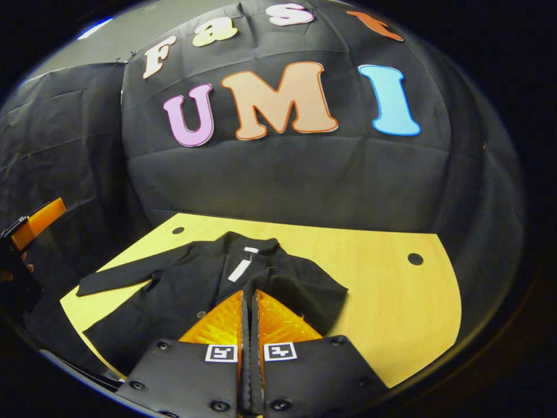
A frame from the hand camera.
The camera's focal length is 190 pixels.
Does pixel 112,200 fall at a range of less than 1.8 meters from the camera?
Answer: yes
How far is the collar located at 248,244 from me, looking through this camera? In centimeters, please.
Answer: roughly 57.8 centimeters
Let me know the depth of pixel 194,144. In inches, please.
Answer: roughly 28.0 inches
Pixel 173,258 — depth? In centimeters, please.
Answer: roughly 50.5 centimeters
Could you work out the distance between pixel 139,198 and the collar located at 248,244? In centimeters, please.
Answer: roughly 90.4 centimeters
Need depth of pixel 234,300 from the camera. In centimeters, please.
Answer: roughly 11.7 centimeters
